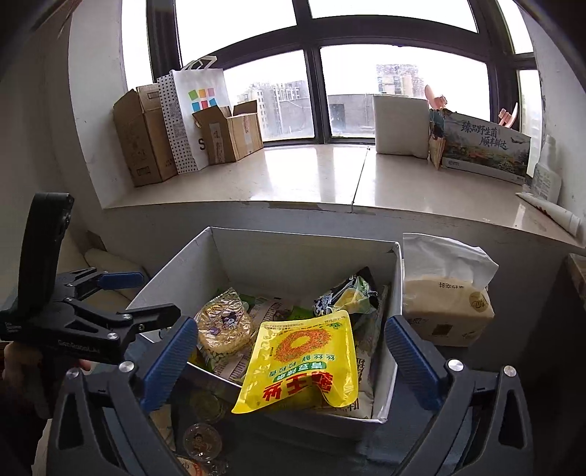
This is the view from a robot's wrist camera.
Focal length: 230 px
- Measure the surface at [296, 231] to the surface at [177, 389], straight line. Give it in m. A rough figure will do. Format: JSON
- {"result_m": 0.32}
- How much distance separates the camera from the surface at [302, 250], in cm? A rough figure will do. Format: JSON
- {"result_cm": 31}
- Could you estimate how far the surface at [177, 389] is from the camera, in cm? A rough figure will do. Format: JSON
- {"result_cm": 24}
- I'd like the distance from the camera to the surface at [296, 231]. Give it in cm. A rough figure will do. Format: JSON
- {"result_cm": 39}
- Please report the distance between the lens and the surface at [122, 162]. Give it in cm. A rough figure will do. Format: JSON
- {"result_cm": 70}
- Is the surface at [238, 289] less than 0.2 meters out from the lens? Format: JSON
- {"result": false}
